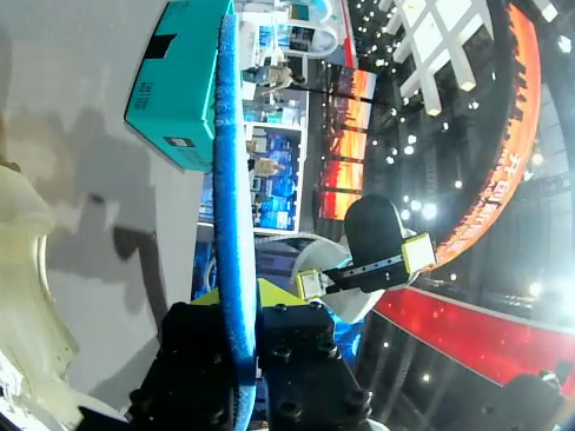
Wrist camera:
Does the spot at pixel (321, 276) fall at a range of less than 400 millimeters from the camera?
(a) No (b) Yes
(b)
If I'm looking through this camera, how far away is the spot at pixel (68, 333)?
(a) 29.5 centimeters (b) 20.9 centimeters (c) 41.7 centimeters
(b)
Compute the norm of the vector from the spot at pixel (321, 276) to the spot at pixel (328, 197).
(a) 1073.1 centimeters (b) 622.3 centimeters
(b)
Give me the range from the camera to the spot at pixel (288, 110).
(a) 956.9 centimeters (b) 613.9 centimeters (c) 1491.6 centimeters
(b)
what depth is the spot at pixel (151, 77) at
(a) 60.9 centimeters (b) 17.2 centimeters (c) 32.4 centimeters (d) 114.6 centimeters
(c)
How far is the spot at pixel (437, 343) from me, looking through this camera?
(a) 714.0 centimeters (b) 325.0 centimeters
(b)
